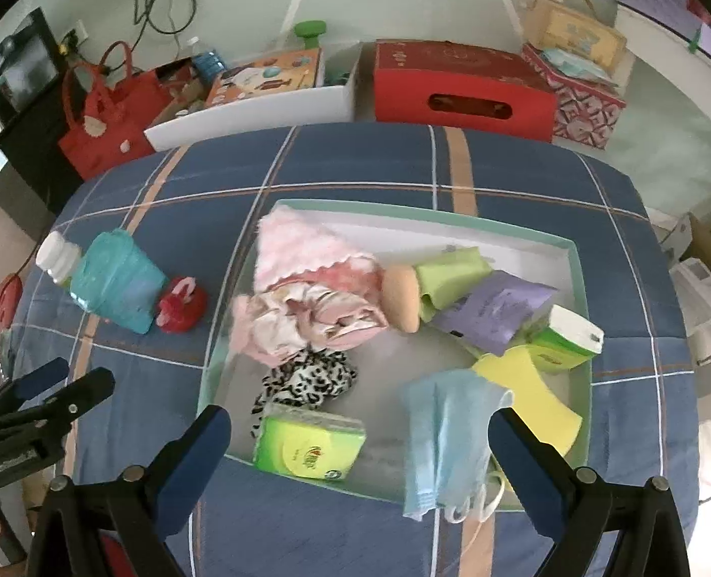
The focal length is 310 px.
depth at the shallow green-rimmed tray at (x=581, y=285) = 0.220 m.
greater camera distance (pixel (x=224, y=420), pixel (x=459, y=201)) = Pixel (x=459, y=201).
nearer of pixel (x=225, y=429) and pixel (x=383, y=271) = Pixel (x=225, y=429).
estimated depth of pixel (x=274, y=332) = 0.201 m.
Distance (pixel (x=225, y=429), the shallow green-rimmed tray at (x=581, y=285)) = 0.281 m.
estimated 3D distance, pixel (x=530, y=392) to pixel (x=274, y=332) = 0.182 m.
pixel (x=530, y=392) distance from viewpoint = 0.182 m.
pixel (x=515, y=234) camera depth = 0.258 m.
